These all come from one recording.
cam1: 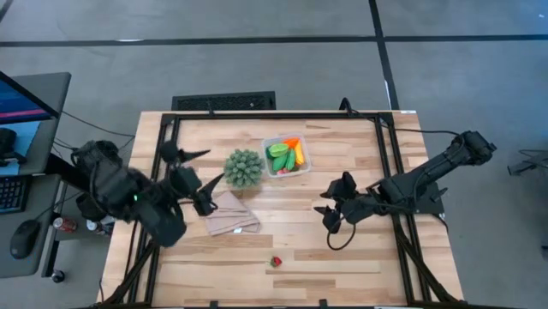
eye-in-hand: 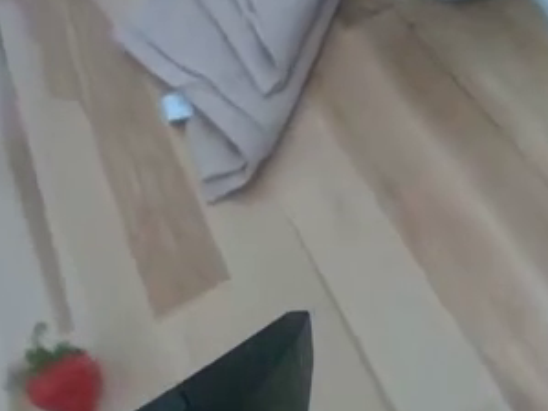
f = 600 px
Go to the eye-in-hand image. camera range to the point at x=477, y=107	32 cm.
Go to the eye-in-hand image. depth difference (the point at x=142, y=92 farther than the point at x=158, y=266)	8 cm.
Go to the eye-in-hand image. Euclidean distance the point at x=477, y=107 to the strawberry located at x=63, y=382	25 cm.
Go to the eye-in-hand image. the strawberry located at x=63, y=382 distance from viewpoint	31 cm.
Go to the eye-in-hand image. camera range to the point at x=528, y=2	34 cm.
